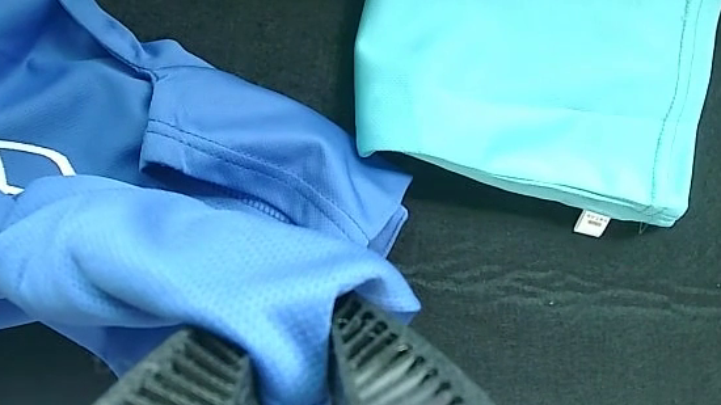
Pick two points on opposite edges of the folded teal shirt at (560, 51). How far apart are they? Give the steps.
True size: about 17.3 cm
Edges: (363, 7), (708, 85)
Apparent size = sqrt((708 - 363)^2 + (85 - 7)^2) = 354 px
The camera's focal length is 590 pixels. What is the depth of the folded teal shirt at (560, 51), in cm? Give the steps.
Distance from the camera = focal length * true size / apparent size = 590 * 17.3 / 354 = 28.8 cm
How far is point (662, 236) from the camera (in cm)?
30.5
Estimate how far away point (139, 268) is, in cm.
11.4
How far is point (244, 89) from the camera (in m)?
0.27
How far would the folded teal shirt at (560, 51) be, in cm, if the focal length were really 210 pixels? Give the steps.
Distance from the camera = focal length * true size / apparent size = 210 * 17.3 / 354 = 10.3 cm
